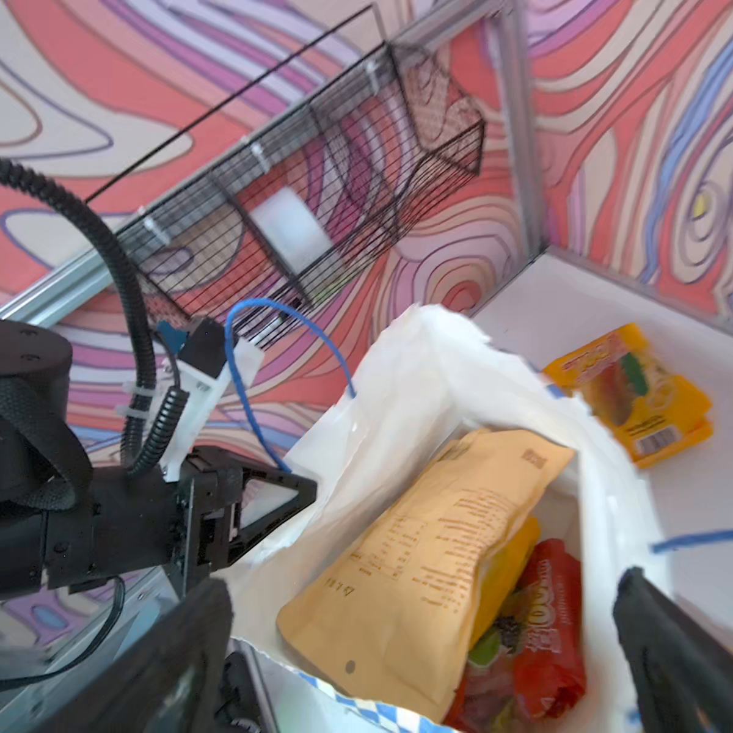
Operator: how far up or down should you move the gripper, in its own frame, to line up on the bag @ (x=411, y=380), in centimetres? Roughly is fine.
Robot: The up/down move of the end effector in its own frame that lines it up with the bag @ (x=411, y=380) is 10 cm down.
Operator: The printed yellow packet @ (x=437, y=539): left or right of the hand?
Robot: Should be right.
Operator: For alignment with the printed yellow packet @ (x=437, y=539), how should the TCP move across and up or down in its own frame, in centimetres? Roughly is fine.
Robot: The gripper should go 2 cm right and 18 cm down.
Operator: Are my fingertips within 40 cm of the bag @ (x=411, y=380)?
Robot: Yes.
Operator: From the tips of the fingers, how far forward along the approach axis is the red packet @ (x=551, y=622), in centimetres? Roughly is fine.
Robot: The red packet @ (x=551, y=622) is 15 cm ahead.
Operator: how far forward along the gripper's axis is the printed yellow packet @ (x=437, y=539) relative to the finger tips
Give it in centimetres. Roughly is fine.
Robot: Something like 17 cm.
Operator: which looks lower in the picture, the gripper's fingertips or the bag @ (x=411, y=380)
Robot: The gripper's fingertips are lower in the picture.
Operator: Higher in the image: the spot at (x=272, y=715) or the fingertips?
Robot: The fingertips are higher in the image.
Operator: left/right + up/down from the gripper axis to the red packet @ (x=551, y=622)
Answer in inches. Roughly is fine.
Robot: In gripper coordinates, pointing the fingers straight at the red packet @ (x=551, y=622) calls for a shift of 5 in right and 10 in down.
